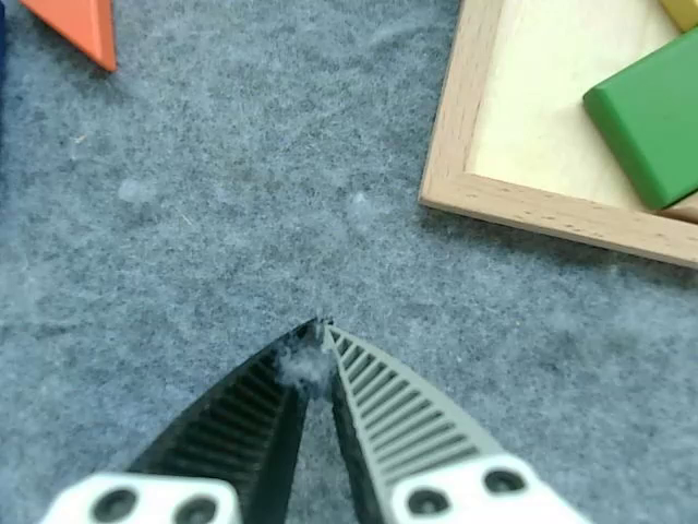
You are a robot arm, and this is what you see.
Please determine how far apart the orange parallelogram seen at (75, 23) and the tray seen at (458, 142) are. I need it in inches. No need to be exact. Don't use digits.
Four inches.

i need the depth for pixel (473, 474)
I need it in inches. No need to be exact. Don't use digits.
Three inches.

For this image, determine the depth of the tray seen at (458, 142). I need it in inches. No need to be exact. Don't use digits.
Five inches.

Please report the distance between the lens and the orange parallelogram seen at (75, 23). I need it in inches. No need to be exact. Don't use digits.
Five inches.

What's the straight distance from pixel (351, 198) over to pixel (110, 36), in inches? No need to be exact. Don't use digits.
Three inches.

